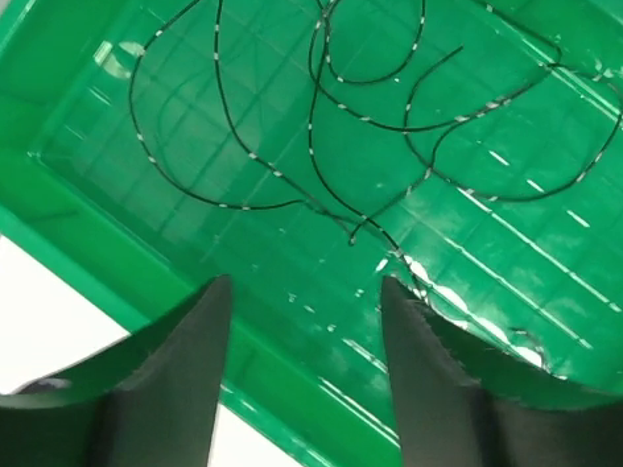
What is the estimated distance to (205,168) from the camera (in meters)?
0.288

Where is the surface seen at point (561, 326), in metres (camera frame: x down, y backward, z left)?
(0.050, -0.280, -0.136)

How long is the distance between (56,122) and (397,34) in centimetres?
19.5

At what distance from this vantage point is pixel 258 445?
298 mm

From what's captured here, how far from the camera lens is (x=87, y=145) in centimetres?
29.1

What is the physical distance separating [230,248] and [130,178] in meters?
0.069

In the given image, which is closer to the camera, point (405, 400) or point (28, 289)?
point (405, 400)

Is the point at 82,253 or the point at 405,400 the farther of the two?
the point at 82,253

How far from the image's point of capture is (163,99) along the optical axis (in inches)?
11.29

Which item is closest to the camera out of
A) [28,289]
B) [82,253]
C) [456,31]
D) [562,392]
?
[562,392]

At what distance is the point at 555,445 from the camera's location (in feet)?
0.156

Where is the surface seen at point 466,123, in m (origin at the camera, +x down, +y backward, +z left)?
(-0.059, -0.276, -0.083)

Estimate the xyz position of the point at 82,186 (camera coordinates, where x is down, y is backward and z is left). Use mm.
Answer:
(-27, -293, 130)

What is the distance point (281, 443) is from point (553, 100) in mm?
220

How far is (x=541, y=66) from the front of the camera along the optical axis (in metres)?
0.270

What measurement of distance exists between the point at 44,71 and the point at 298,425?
0.702 ft

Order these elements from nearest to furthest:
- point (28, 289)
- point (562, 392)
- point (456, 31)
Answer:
point (562, 392) < point (456, 31) < point (28, 289)

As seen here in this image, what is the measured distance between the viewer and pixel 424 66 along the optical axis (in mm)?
275

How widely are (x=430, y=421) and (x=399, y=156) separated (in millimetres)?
208

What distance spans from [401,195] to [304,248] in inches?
2.39

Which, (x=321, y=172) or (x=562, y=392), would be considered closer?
(x=562, y=392)

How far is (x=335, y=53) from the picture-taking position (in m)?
0.278

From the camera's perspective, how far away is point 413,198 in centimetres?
28.1
